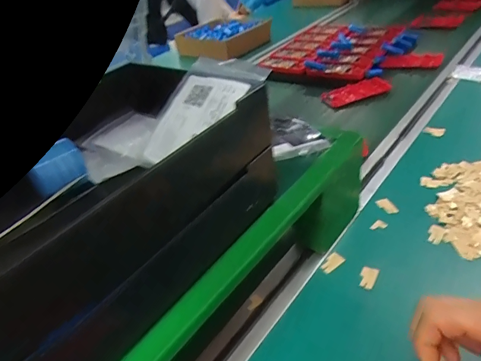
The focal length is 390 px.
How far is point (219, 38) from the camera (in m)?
1.10
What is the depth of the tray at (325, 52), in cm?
97.7
